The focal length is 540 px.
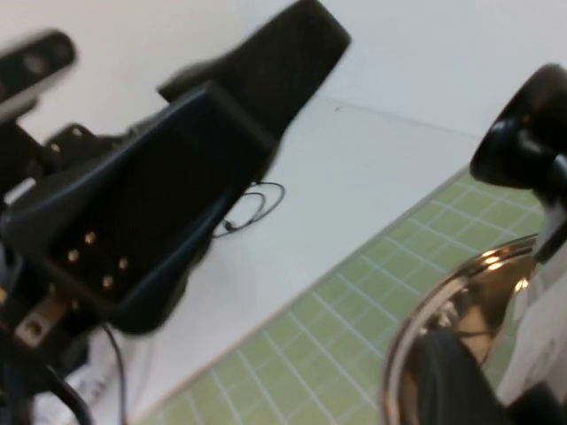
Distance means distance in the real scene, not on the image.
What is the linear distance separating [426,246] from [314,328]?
171mm

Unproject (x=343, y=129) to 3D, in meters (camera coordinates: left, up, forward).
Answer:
(-0.119, 0.183, 1.040)

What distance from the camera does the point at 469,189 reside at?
2.302 feet

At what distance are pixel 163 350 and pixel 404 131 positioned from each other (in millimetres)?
524

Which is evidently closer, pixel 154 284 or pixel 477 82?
pixel 154 284

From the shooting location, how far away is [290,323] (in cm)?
68.2

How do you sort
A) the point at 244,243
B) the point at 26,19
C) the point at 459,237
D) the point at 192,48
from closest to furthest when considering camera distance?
the point at 459,237 → the point at 244,243 → the point at 26,19 → the point at 192,48

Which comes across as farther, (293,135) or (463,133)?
(293,135)

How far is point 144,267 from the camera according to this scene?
6.10 inches

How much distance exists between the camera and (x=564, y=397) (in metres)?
0.102

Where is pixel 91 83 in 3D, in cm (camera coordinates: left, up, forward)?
(37.2, 27.5, 106.0)

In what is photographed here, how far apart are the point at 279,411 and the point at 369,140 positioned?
54.1cm

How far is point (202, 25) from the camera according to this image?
1.116 meters

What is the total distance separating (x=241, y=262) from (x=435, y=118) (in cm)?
38.0

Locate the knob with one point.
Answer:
(527, 133)

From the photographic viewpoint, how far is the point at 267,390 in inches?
23.97

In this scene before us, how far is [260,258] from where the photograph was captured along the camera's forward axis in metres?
0.811

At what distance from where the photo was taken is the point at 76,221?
145mm
